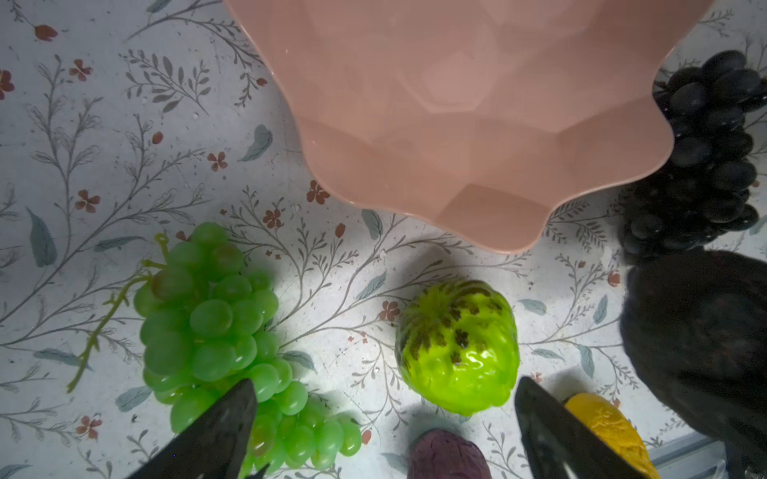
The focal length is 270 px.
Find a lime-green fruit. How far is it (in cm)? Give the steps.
Pixel: (456, 348)
Edges: (395, 355), (517, 341)
Size in pixels = √((517 − 395)² + (355 − 341)²) = 123 px
True size ≈ 6.8 cm
Distance from the camera = focal length × true size ÷ size in pixels = 270 × 6.8 ÷ 123 = 14.9 cm
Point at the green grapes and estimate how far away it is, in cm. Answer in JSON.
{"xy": [207, 324], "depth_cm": 12.7}
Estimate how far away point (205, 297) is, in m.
0.145
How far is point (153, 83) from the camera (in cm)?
17.2
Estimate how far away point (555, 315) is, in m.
0.219
